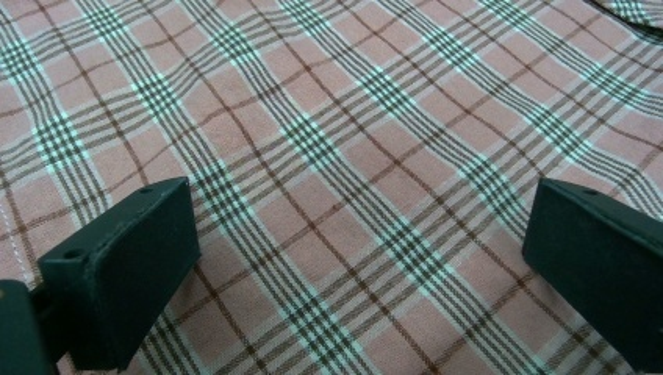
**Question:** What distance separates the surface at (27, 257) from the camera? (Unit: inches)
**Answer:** Approximately 3.7 in.

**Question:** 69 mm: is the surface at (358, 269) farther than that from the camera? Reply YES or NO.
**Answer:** YES

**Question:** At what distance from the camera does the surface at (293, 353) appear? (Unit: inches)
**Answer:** Maybe 3.3 in.

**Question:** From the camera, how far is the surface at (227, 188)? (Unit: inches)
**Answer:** Maybe 4.0 in.

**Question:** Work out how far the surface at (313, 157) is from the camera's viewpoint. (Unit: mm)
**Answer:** I'd say 104 mm.

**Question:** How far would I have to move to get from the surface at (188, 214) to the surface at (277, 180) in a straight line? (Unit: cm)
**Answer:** Best guess: 3.0 cm.

